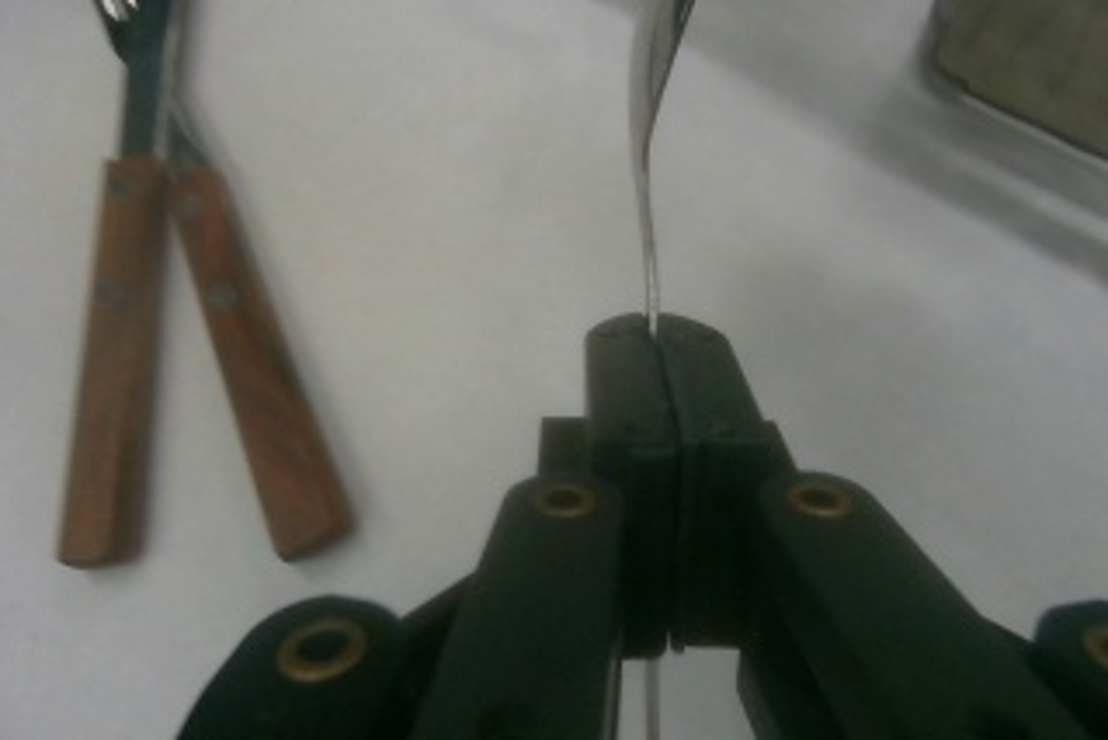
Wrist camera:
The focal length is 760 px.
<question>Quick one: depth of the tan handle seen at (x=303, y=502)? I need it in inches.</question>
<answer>Somewhere near 6.1 in.</answer>
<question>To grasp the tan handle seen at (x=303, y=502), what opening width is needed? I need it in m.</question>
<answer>My estimate is 0.014 m.</answer>
